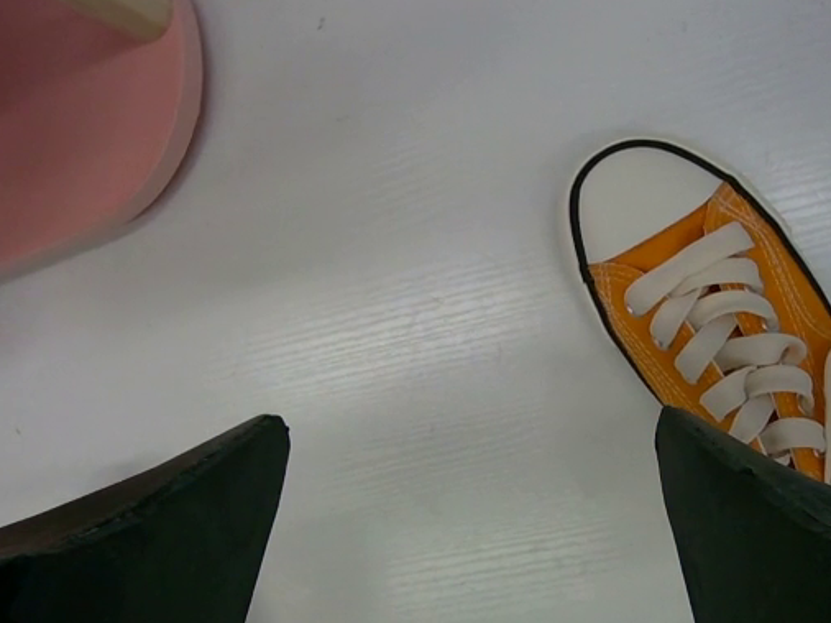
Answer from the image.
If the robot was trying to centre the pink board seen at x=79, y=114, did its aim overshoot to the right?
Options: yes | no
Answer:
yes
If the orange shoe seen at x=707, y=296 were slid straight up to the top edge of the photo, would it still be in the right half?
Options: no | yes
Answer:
yes
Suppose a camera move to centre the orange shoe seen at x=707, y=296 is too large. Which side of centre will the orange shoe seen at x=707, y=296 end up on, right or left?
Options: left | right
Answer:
left
